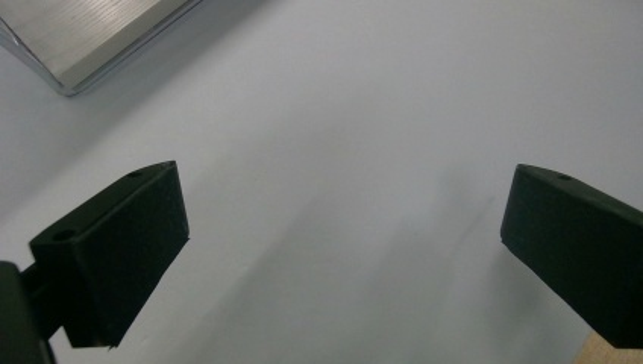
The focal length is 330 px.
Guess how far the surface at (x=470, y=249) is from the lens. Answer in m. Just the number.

0.117

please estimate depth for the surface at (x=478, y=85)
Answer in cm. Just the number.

14.8

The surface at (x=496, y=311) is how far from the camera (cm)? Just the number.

10.7

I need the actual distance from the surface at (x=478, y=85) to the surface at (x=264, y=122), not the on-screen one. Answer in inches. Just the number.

3.9

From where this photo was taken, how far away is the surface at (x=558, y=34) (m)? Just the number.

0.154

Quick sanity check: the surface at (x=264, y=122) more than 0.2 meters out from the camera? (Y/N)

N

